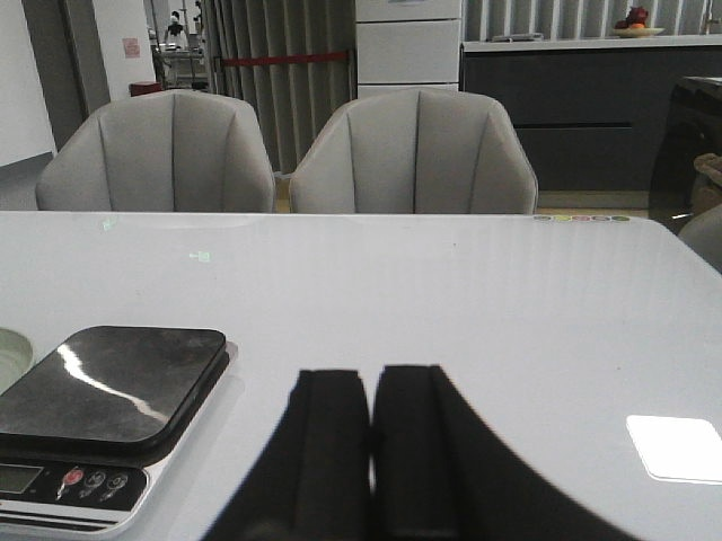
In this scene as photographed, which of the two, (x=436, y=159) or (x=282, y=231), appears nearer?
(x=282, y=231)

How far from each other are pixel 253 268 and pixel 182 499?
0.376 m

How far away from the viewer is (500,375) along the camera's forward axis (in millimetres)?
466

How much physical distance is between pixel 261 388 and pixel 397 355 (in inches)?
4.89

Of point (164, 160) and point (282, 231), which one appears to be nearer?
point (282, 231)

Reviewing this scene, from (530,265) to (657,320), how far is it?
16.3 cm

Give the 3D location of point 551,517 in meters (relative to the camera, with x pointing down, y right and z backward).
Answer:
(0.035, 0.026, -0.075)

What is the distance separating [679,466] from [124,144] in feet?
3.772

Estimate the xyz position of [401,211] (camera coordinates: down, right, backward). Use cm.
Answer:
(-9.7, 9.1, -116.7)

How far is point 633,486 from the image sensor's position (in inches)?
13.82

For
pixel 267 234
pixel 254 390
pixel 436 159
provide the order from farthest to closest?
pixel 436 159
pixel 267 234
pixel 254 390

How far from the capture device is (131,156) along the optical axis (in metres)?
1.196

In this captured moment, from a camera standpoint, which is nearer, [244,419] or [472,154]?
[244,419]

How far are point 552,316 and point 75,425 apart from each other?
428mm

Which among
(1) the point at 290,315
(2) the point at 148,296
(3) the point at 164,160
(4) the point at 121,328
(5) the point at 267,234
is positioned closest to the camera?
(4) the point at 121,328

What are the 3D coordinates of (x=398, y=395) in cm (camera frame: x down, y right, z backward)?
(2.8, 0.8, -11.5)

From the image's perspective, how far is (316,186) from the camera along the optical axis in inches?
43.70

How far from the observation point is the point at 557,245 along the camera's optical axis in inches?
28.97

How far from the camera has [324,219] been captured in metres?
0.872

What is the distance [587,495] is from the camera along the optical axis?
0.346m

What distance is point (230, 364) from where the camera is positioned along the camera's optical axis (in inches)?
18.25

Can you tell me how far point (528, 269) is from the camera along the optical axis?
2.184 ft

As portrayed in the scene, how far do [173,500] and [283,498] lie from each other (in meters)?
0.307
